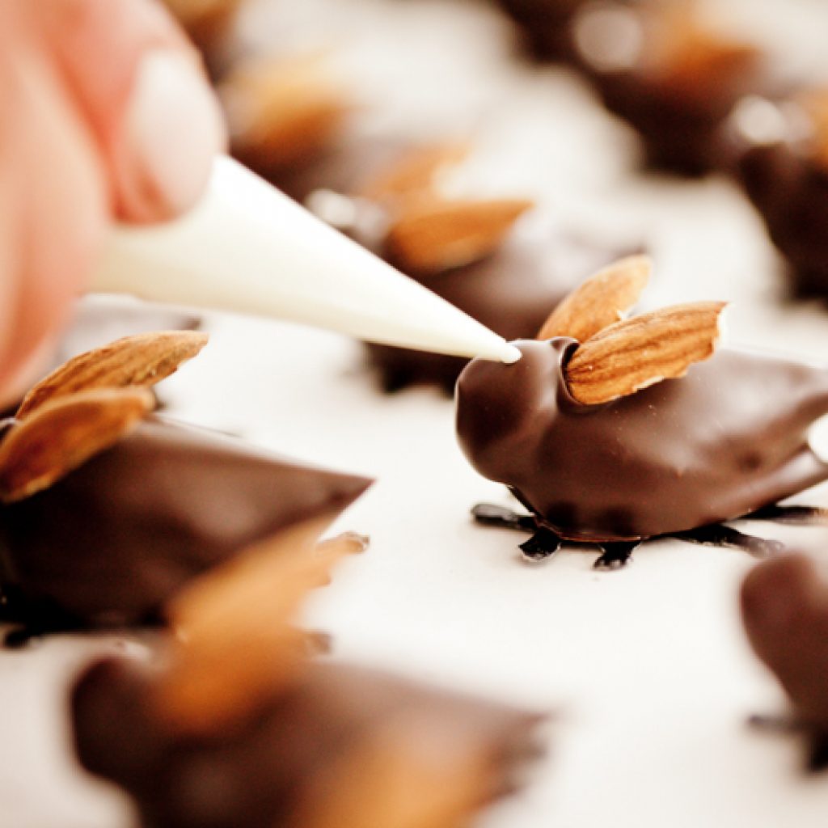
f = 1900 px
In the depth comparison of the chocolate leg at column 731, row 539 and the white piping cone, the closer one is the white piping cone.
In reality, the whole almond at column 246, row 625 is 0.5 inches wide.
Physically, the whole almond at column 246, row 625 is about 0.9 inches in length.
